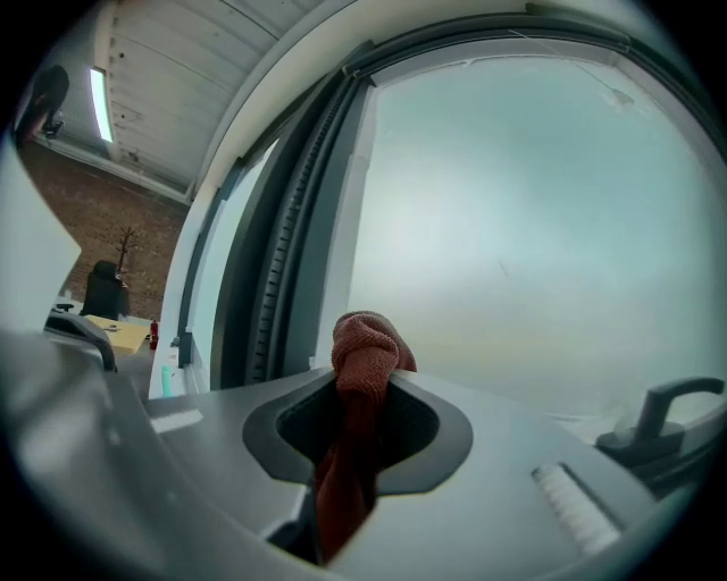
The z-distance from the camera to the cloth at column 366, row 350 is 9 centimetres.
The z-distance from the camera to pixel column 442, row 402 is 6 centimetres.
The z-distance from the camera to pixel column 401, row 148 is 23 centimetres.
The z-distance from the camera to pixel column 466, row 323 is 14 centimetres.
